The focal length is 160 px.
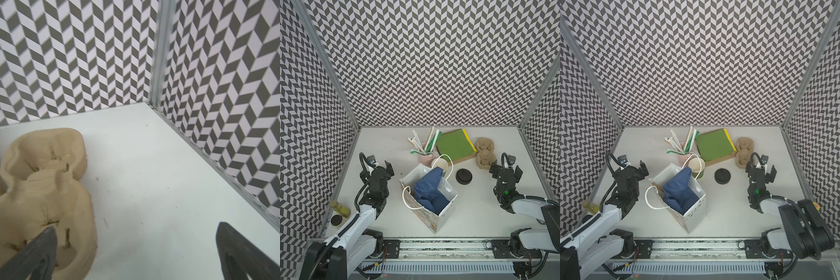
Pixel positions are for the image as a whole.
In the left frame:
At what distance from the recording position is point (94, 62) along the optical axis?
419 millimetres

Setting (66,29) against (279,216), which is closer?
(279,216)

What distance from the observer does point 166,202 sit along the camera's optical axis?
260 mm

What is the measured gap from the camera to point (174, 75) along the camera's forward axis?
466mm

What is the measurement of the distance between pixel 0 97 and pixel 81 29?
247 millimetres

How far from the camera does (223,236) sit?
88mm

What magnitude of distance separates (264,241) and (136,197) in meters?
0.188

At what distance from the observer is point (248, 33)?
0.992 feet

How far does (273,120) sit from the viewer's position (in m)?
0.295

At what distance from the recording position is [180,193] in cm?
28.0

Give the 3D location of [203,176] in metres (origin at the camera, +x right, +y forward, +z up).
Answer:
(0.123, 0.324, -0.068)

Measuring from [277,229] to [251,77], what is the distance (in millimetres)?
240

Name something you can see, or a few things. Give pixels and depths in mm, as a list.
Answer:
- tan pulp carrier (46, 193): 171 mm

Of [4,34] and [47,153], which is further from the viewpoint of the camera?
[4,34]

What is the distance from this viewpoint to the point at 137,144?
367 millimetres

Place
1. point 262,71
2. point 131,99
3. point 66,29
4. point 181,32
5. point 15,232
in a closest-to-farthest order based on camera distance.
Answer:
point 15,232, point 262,71, point 66,29, point 181,32, point 131,99

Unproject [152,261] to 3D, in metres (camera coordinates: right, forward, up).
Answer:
(0.014, 0.192, -0.140)

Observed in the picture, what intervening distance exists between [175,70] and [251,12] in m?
0.188
